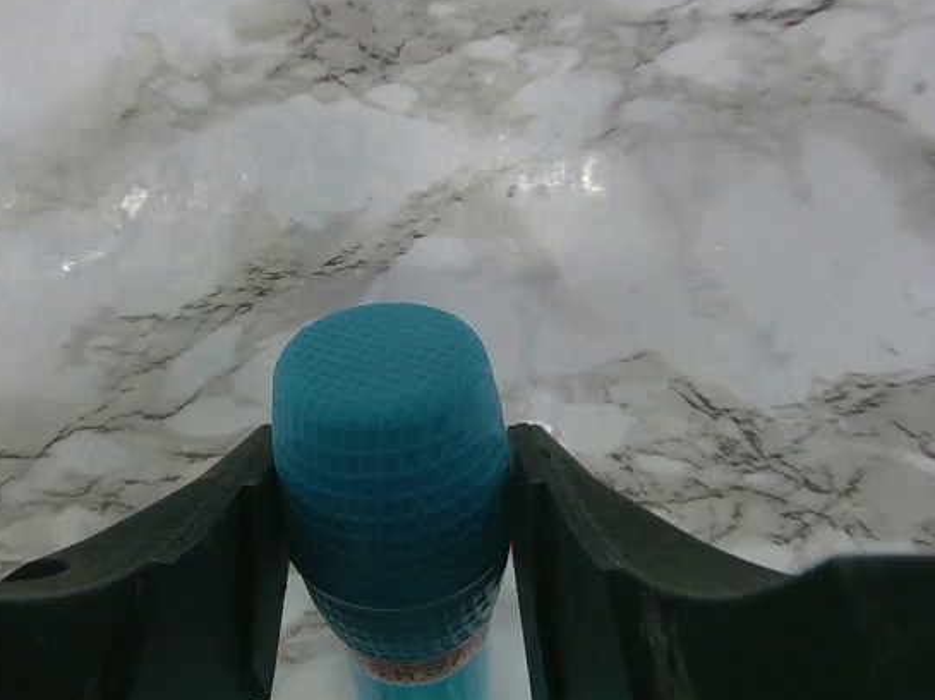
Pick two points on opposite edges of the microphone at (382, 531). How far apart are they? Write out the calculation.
Actual size ≈ 4.1 cm
Edge pixels: (287, 531), (506, 531)
Size in pixels = 506 - 287 = 219 px
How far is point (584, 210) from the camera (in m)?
0.197
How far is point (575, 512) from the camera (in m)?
0.091
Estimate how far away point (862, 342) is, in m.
0.215
